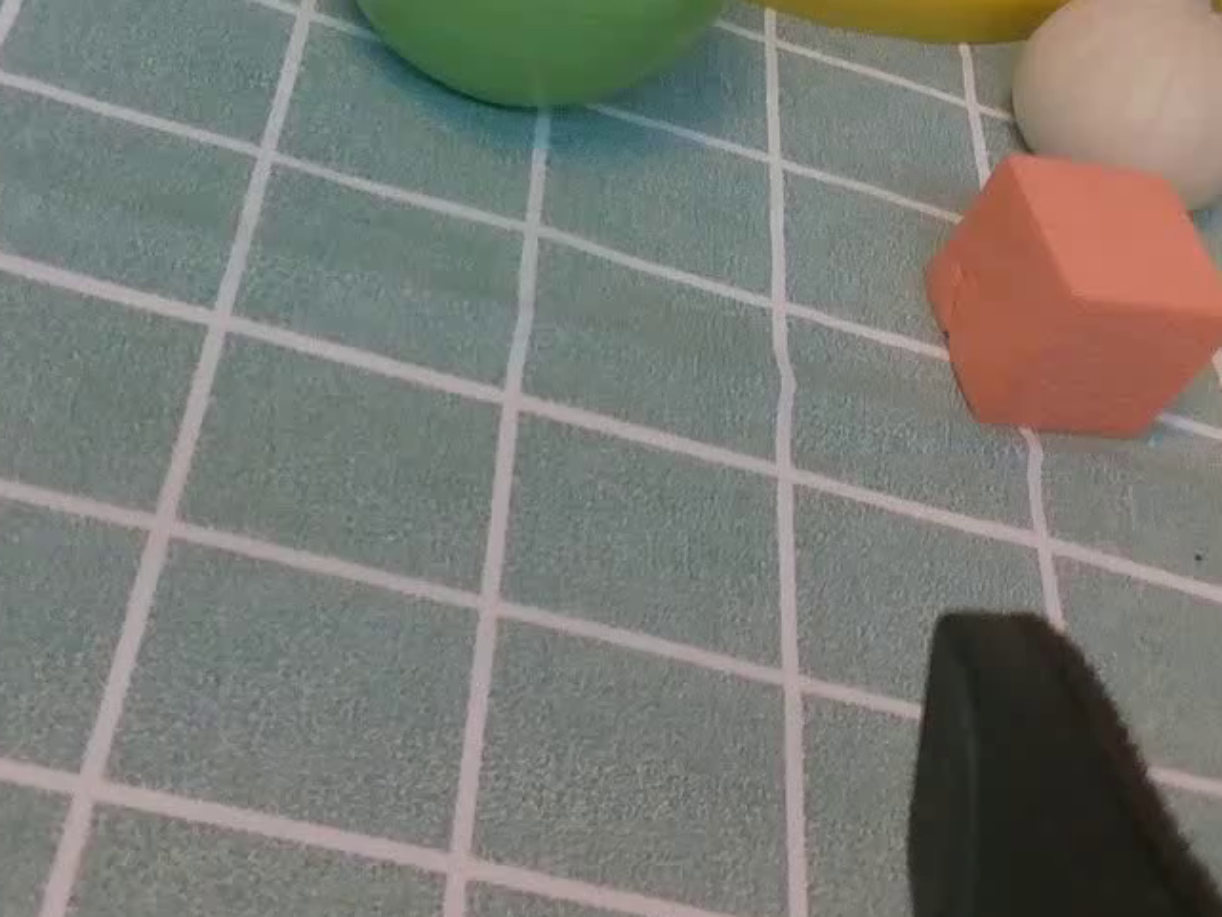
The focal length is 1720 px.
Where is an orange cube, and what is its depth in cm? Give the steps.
Location: (1078, 288)
Opposite edges: (1066, 432), (1097, 167)
Span in pixels = √((1097 − 1066)² + (432 − 167)²) = 267 px
Actual span ≈ 4.9 cm
Distance from the camera = focal length × actual span ÷ span in pixels = 1720 × 4.9 ÷ 267 = 31.6 cm
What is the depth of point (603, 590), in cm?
26.3
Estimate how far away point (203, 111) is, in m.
0.301
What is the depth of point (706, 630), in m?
0.265
